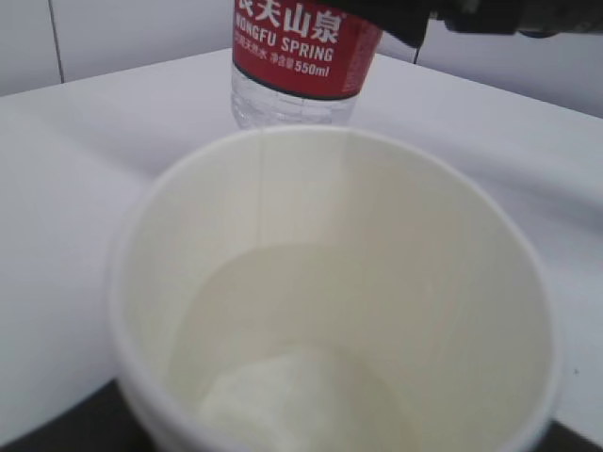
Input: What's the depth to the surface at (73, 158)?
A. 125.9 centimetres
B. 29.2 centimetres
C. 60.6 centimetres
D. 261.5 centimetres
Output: B. 29.2 centimetres
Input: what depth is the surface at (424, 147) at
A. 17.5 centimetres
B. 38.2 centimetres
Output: B. 38.2 centimetres
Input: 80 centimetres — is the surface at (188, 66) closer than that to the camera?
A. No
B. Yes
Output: B. Yes
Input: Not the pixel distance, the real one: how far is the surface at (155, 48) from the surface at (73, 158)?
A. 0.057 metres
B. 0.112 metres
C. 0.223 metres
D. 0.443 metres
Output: C. 0.223 metres
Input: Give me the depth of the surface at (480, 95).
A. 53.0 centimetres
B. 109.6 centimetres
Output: A. 53.0 centimetres
